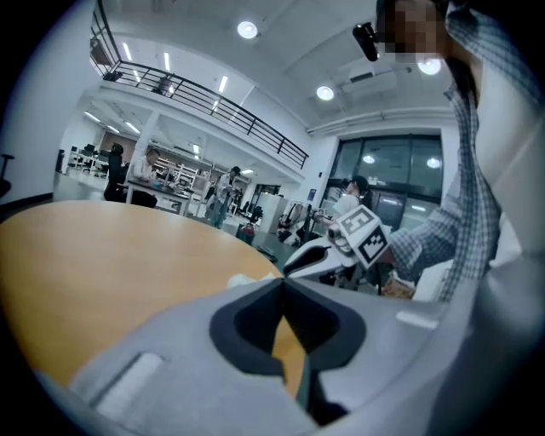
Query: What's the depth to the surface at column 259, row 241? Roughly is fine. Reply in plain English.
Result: Relative to the camera, the surface at column 259, row 241 sits at a depth of 10 feet.
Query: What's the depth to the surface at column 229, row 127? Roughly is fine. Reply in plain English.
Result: Relative to the camera, the surface at column 229, row 127 sits at a depth of 9 feet.
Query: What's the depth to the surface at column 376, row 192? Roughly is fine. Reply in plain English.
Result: Relative to the camera, the surface at column 376, row 192 sits at a depth of 9 feet.
